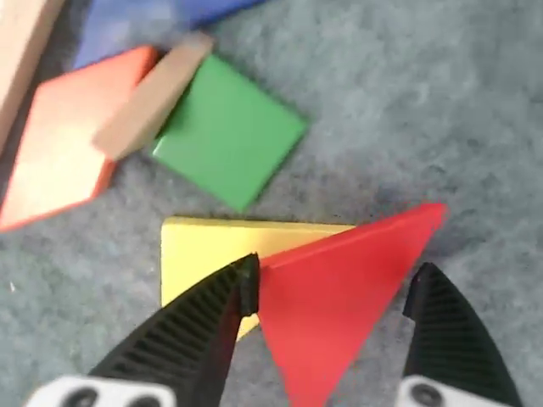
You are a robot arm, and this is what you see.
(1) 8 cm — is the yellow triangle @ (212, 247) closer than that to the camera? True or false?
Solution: false
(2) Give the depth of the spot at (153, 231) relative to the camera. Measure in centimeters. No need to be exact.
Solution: 13 cm
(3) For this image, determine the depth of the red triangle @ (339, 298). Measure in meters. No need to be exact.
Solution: 0.12 m
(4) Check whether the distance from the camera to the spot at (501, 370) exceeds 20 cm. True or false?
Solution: false
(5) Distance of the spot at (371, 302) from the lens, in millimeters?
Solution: 127 mm
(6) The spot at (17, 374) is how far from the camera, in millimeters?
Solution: 143 mm
